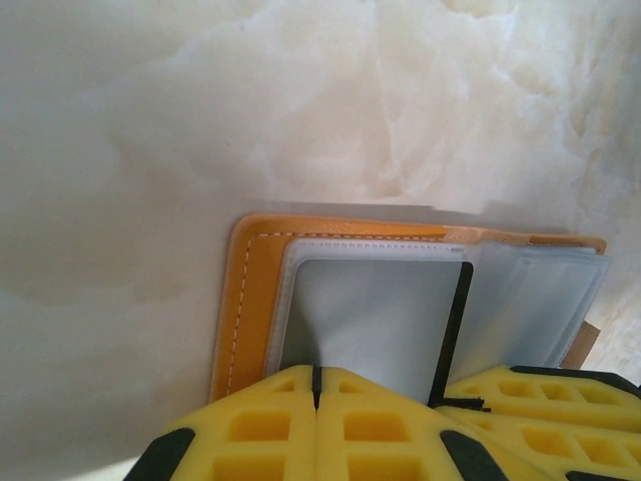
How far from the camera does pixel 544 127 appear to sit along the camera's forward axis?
0.123 meters

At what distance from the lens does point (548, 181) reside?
0.442ft

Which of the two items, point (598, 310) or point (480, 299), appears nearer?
point (480, 299)

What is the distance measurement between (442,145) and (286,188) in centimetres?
4.6

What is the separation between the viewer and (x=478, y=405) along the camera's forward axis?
0.382ft

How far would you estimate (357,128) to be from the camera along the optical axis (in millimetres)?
85

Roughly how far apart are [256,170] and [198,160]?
1.1 cm

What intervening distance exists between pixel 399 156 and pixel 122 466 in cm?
9.1

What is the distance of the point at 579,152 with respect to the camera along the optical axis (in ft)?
0.459

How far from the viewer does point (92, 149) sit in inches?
2.37

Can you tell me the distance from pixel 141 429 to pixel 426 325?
7.6cm

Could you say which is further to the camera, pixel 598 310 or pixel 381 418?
pixel 598 310

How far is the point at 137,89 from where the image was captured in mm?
61

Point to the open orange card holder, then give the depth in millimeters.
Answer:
(245,311), 83 millimeters

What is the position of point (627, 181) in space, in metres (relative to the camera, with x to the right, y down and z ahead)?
(0.137, -0.027, 0.170)

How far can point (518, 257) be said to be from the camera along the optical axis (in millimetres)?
124

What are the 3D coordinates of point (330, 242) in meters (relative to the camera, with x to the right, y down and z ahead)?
(0.004, 0.000, 0.088)
